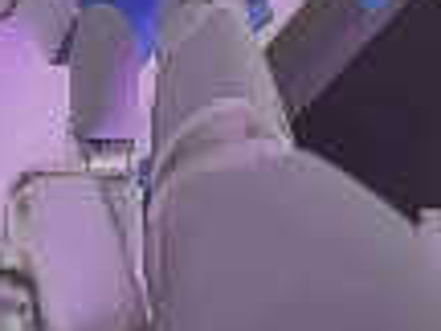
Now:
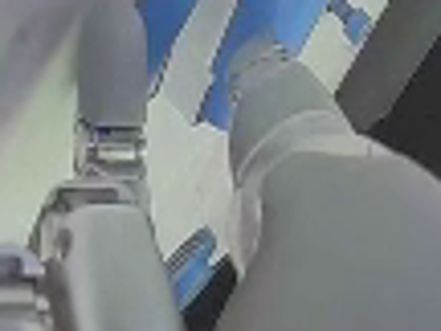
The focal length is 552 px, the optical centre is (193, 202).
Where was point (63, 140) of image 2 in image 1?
out of view
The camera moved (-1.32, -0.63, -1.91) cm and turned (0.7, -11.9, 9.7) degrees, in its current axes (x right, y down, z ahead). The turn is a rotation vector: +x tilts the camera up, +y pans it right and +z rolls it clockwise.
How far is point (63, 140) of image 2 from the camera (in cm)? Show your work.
Match in image 1: out of view, so can't triangulate
Depth by eye ≈ 15.7 cm
